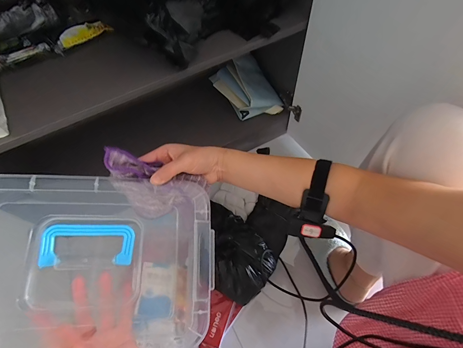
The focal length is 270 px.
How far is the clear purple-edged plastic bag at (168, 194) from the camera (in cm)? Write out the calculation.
Edge pixels: (103, 163), (209, 200)
Physical size ≈ 15.8 cm
Size in pixels = √((209 − 103)² + (200 − 163)²) = 112 px
Distance from the camera = focal length × physical size ÷ size in pixels = 270 × 15.8 ÷ 112 = 38.1 cm
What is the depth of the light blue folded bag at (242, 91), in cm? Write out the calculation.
Edge pixels: (236, 57), (273, 115)
Physical size ≈ 20.2 cm
Size in pixels = √((273 − 236)² + (115 − 57)²) = 69 px
Distance from the camera = focal length × physical size ÷ size in pixels = 270 × 20.2 ÷ 69 = 79.0 cm
